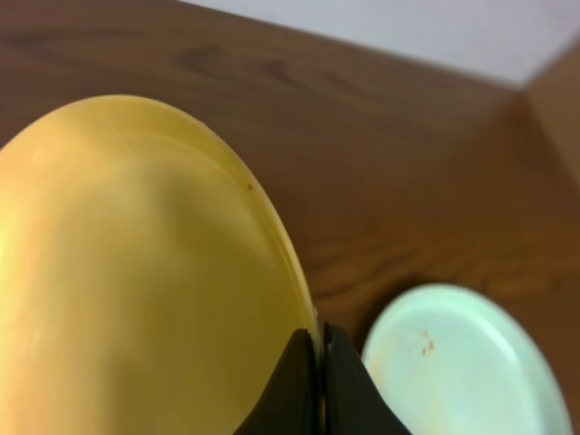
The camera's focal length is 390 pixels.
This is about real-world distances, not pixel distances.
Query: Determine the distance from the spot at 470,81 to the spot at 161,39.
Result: About 0.481m.
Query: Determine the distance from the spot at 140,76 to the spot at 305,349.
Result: About 0.348m.
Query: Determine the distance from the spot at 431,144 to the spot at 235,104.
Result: About 0.259m.
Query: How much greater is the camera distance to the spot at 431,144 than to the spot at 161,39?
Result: It's 0.100m deeper.
